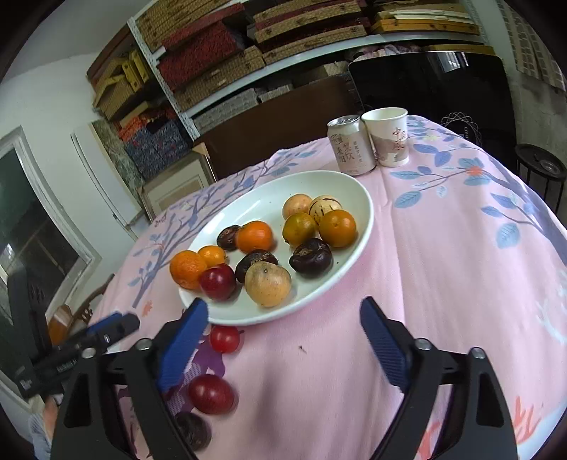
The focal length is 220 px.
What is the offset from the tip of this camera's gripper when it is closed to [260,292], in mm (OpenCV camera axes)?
(-22, 6, 50)

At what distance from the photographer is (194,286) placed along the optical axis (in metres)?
0.235

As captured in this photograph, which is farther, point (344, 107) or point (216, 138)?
point (216, 138)

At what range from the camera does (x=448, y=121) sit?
72.6cm

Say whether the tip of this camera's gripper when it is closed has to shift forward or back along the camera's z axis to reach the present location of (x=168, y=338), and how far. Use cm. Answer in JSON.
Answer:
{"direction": "back", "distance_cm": 5.6}

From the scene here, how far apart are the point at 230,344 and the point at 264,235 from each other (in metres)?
0.126

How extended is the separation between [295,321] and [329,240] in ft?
0.273

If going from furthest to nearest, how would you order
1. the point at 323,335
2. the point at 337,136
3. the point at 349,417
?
1. the point at 337,136
2. the point at 323,335
3. the point at 349,417

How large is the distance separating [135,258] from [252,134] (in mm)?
854

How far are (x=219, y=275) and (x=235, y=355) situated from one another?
82 millimetres

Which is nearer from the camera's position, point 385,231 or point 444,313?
point 444,313

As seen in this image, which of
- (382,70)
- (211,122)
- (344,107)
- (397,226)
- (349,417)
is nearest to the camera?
(349,417)

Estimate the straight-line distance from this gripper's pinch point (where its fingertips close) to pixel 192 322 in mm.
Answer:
59

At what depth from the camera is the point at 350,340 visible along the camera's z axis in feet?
0.503

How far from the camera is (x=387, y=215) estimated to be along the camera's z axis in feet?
0.764

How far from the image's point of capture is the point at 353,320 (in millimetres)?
166

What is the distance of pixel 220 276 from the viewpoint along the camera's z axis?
0.709ft

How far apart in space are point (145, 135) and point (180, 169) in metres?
0.440

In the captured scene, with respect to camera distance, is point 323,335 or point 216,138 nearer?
point 323,335

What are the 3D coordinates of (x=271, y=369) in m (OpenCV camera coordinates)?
(-0.011, 0.108, 0.162)

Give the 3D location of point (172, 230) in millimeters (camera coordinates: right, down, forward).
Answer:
(-274, -26, 481)

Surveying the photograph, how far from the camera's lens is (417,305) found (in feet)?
0.473

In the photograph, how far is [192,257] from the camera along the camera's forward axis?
234 millimetres

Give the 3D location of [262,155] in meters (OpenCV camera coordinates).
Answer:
(-0.119, -0.457, 1.101)

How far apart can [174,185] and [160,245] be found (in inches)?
35.95

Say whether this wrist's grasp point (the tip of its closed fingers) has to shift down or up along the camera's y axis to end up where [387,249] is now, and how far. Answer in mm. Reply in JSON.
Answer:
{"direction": "up", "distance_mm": 28}

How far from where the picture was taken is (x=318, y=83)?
836mm
